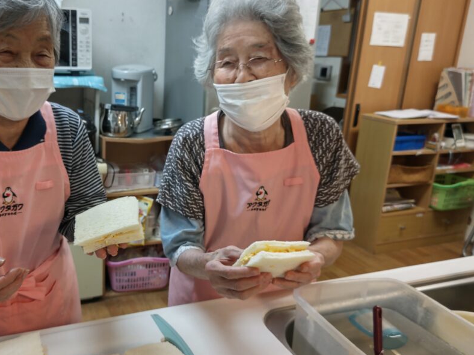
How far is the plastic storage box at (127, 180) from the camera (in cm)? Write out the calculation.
Opposite edges: (105, 179), (155, 178)
Real span ≈ 31.0 cm
Span in the image = √((155 − 105)² + (179 − 178)²) = 50 px
Focal length ≈ 430 px
Distance from the camera = focal length × real span ÷ span in the image = 430 × 31.0 ÷ 50 = 266.6 cm
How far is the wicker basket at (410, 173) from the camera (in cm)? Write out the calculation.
Opposite edges: (388, 174), (432, 174)
Real span ≈ 34.8 cm
Span in the image = 432 − 388 = 44 px
Distance from the camera = focal length × real span ÷ span in the image = 430 × 34.8 ÷ 44 = 340.1 cm
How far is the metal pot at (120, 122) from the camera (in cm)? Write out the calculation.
Opposite edges: (101, 119), (141, 119)
Real span ≈ 23.8 cm
Span in the image = 141 − 101 = 40 px
Distance from the camera = focal length × real span ÷ span in the image = 430 × 23.8 ÷ 40 = 255.8 cm
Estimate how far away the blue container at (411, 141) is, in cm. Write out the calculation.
Opposite edges: (394, 142), (425, 142)
Real span ≈ 24.2 cm
Span in the image = 425 − 394 = 31 px
Distance from the camera = focal length × real span ÷ span in the image = 430 × 24.2 ÷ 31 = 335.7 cm
